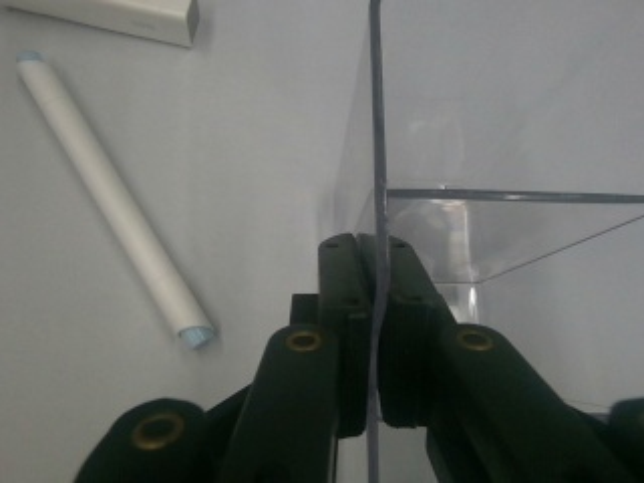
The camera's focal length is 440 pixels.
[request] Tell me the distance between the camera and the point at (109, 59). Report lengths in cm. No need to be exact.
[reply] 20cm
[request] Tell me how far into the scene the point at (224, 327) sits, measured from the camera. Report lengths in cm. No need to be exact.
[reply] 17cm
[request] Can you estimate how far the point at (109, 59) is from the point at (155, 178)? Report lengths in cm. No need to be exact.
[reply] 6cm
